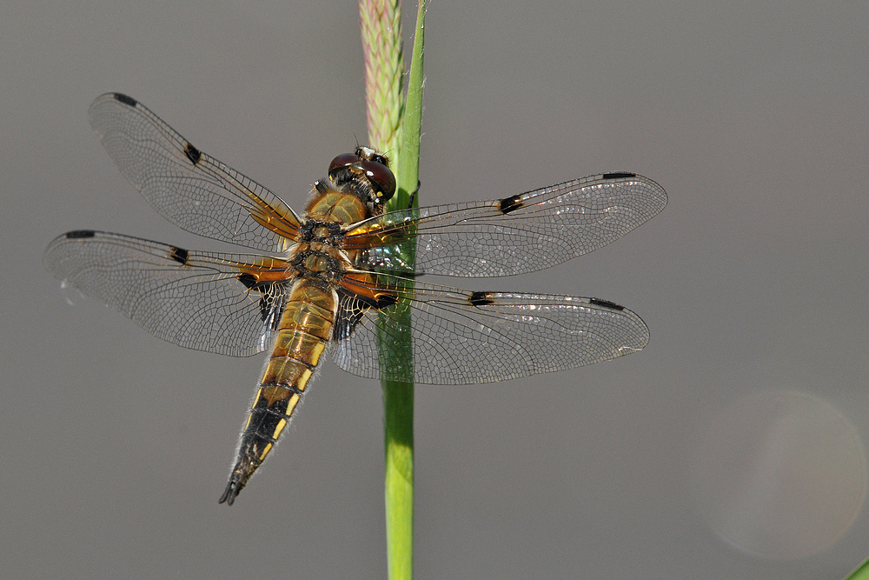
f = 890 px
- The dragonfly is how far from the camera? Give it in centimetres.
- 10.6cm
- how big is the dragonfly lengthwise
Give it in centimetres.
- 7.1cm
